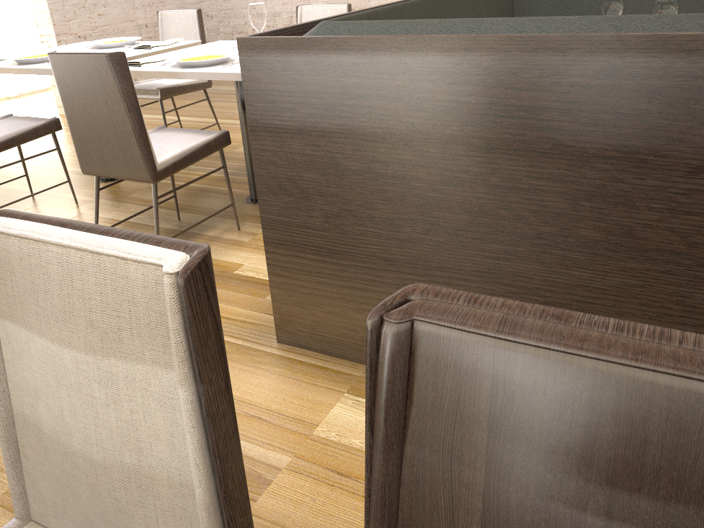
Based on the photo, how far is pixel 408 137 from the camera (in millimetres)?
1596

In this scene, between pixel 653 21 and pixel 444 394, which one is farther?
pixel 653 21

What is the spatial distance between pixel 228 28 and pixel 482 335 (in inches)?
280

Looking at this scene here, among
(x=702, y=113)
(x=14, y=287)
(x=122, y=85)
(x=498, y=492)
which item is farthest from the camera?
(x=122, y=85)

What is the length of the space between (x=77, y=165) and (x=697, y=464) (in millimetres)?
4420

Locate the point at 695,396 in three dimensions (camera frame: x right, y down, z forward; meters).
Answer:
(0.22, 0.09, 0.42)

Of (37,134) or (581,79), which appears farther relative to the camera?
(37,134)

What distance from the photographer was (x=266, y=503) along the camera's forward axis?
5.01 feet

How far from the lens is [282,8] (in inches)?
256

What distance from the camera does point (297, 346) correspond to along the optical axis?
2106 millimetres

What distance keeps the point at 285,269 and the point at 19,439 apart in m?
1.16

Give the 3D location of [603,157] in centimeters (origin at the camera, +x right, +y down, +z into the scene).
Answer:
(55, -23, 140)

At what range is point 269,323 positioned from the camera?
226 cm

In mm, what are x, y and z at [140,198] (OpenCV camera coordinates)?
(-1184, -368, 3558)

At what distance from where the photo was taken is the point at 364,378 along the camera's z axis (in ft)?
6.36

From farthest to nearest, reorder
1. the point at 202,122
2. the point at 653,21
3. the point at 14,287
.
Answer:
the point at 202,122
the point at 653,21
the point at 14,287

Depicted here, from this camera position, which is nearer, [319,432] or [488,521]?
[488,521]

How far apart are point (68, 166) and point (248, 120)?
2.94 m

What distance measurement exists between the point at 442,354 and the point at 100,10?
20.8 feet

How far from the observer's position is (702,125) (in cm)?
128

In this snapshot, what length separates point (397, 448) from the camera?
0.55m

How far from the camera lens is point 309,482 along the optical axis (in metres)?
1.58

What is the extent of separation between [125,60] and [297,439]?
1504mm
